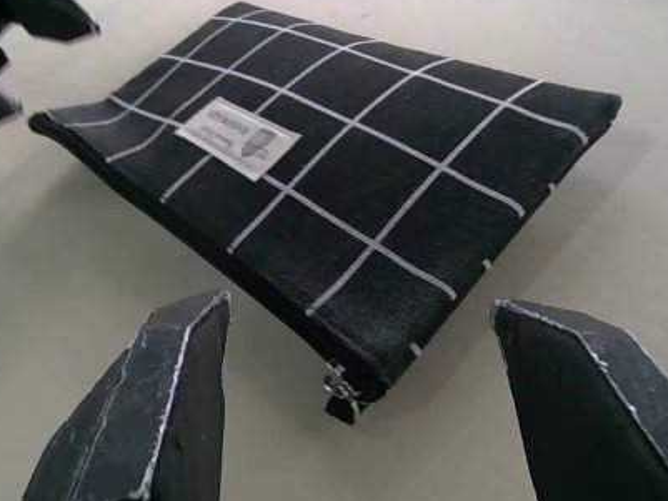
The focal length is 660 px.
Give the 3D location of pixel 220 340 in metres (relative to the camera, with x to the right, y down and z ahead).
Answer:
(-0.015, 0.012, 0.086)

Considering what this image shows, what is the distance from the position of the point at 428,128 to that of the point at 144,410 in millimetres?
178

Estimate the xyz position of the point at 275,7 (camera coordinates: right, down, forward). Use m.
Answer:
(-0.032, -0.134, 0.359)

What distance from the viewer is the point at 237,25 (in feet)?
1.047

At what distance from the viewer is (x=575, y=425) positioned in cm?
7.6

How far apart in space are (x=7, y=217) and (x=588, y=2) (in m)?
0.279

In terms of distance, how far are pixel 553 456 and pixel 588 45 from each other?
0.788ft

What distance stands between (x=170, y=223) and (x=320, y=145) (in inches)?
2.37

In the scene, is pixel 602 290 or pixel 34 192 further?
pixel 34 192

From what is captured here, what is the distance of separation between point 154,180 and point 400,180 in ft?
0.313

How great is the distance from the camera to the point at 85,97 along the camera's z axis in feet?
1.104

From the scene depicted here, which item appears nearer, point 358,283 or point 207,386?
point 207,386

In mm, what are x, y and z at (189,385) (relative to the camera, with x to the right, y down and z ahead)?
(-16, 15, 71)

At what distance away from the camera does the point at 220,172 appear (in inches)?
9.42

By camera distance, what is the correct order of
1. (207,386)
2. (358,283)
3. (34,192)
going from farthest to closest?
(34,192)
(358,283)
(207,386)

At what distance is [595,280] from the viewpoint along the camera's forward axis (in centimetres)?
19.8

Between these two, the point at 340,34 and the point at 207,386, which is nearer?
the point at 207,386

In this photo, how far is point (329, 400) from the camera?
185 millimetres

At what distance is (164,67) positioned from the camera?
308mm

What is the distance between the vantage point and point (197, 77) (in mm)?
291

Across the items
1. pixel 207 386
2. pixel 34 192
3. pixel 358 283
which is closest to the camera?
pixel 207 386

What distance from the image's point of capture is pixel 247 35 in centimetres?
30.8
